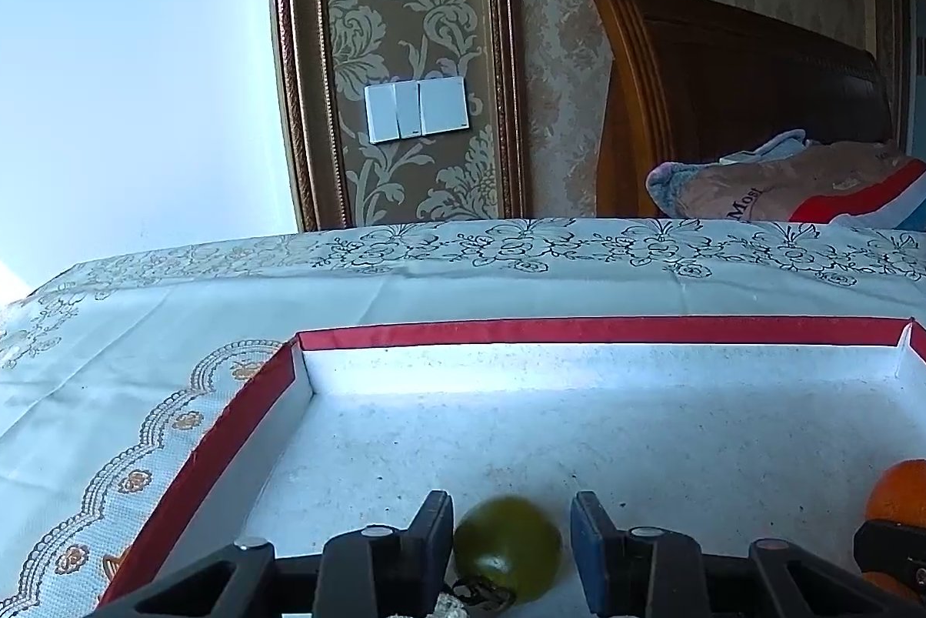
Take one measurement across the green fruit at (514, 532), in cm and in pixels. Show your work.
Actual size ≈ 2.4 cm
Edges: (493, 583), (528, 501)
Size in pixels = sqrt((528 - 493)^2 + (583 - 501)^2) = 89 px
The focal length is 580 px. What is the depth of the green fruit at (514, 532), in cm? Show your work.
Distance from the camera = focal length * actual size / size in pixels = 580 * 2.4 / 89 = 15.6 cm
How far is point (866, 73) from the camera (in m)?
1.822
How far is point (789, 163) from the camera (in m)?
1.112
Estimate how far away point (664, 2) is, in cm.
104.0
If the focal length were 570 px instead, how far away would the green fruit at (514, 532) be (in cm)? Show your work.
Distance from the camera = focal length * actual size / size in pixels = 570 * 2.4 / 89 = 15.4 cm
